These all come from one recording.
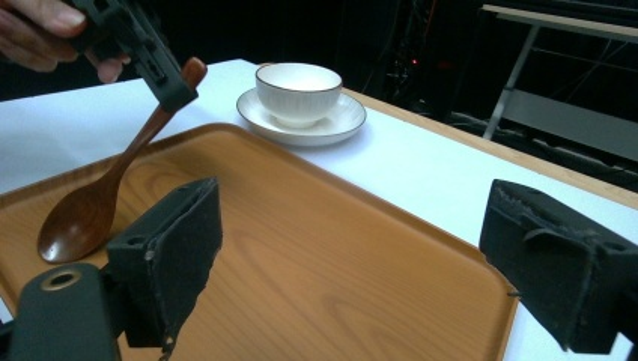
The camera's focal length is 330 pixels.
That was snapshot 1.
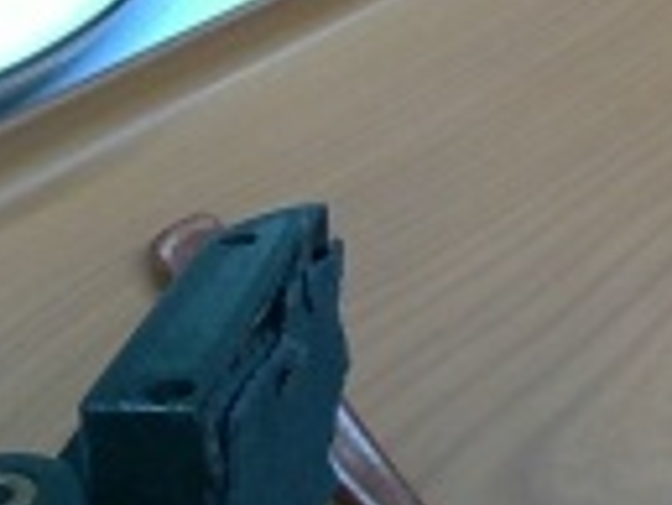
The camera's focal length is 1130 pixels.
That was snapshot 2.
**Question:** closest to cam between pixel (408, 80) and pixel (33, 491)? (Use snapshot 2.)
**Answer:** pixel (33, 491)

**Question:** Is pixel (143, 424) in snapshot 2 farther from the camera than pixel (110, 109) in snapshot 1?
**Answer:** no

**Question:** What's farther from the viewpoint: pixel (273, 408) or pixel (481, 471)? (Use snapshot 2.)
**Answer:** pixel (481, 471)

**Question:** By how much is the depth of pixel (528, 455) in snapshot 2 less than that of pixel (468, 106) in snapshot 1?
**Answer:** 1.604 m

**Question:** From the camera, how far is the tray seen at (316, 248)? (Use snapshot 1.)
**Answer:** ~0.279 m

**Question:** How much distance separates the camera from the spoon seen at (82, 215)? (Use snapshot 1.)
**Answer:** ~0.252 m

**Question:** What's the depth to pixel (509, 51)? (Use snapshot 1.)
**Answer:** ~1.601 m

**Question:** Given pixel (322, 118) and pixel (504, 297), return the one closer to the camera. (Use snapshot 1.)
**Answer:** pixel (504, 297)

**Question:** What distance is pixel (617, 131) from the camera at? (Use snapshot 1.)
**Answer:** ~1.401 m

